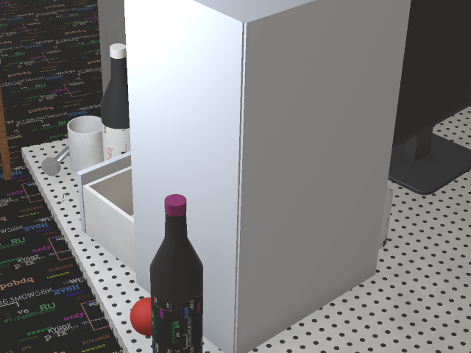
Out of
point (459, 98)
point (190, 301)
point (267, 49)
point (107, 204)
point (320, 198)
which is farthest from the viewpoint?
point (459, 98)

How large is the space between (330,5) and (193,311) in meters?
0.47

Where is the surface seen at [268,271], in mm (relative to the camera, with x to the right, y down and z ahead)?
(50, 142, 1386)

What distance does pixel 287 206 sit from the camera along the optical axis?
1350mm

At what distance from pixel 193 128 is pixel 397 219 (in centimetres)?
61.8

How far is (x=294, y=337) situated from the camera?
1.47m

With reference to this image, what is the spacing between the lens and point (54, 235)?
2.96 meters

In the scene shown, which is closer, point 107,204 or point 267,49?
point 267,49

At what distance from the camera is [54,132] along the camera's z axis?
3537 mm

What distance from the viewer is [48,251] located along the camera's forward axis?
9.471 ft

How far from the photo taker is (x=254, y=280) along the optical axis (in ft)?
4.50

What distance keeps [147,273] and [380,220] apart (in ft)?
1.31

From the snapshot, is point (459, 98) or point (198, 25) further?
point (459, 98)

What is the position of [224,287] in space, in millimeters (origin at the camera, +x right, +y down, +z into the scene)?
(-17, 165, 1373)

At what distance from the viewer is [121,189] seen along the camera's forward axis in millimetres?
1691

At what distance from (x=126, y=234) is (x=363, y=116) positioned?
0.46 m

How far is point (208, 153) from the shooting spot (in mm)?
1283
